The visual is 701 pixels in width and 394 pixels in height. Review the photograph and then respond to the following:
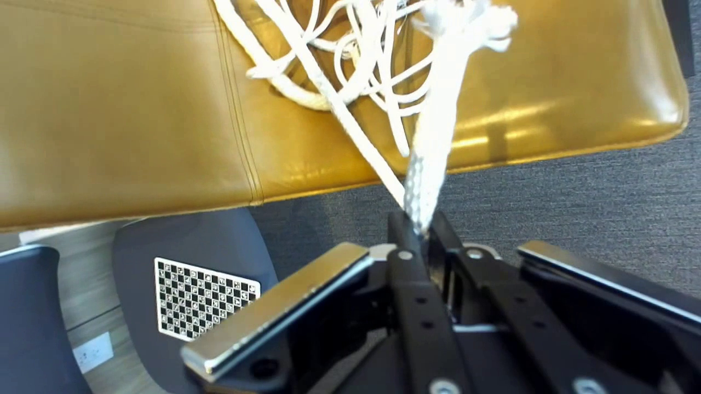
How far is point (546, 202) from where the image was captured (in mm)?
1073

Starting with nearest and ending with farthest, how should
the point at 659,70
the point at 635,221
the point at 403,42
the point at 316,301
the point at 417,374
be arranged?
the point at 417,374 < the point at 316,301 < the point at 659,70 < the point at 403,42 < the point at 635,221

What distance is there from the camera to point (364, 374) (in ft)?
0.269

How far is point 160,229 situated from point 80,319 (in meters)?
0.514

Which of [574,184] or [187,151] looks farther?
[574,184]

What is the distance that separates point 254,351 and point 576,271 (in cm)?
9.2

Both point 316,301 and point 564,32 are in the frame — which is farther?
point 564,32

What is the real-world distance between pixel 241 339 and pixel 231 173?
36.0 centimetres

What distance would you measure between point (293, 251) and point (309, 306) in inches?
50.72

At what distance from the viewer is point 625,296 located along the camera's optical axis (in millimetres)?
105

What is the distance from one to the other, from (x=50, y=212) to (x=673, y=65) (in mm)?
505

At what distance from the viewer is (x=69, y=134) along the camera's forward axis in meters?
0.329

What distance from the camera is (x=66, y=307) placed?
1167mm

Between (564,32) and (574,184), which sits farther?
(574,184)

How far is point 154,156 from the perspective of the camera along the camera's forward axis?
0.378 metres

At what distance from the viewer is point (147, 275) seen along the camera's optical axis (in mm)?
1012

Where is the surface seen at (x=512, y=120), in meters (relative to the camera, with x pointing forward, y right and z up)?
(0.367, 0.148, 0.071)

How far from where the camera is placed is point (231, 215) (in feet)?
2.915

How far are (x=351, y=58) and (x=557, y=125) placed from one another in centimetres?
21.1

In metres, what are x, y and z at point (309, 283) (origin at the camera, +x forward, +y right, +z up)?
(0.112, -0.011, -0.024)

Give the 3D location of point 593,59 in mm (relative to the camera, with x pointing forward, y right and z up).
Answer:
(339, 205, 117)

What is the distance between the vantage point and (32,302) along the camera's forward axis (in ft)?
2.868

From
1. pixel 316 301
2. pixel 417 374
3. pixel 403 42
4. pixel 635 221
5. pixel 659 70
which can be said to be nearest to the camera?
pixel 417 374
